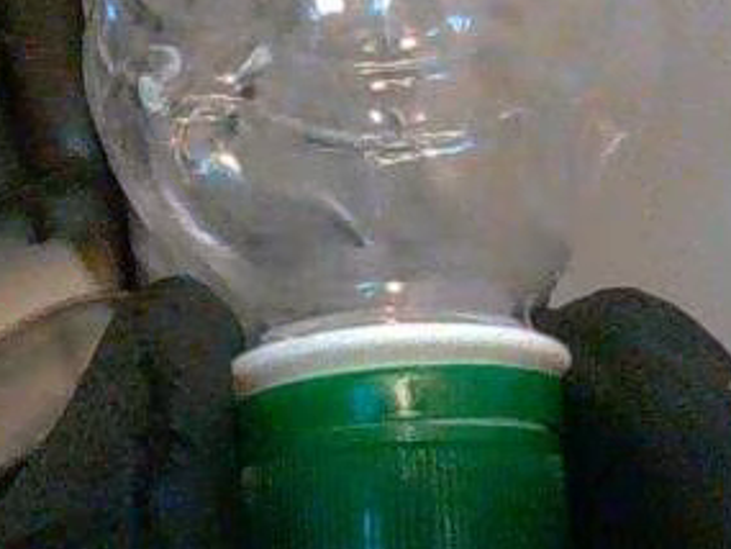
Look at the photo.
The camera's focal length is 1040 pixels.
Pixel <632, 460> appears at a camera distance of 7.3 centimeters.
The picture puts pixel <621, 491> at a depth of 7.3 centimeters.
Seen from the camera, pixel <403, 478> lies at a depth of 7.4 centimeters.
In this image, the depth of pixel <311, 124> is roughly 9.1 centimeters.
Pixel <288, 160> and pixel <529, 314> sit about 2.5 centimeters from each other.
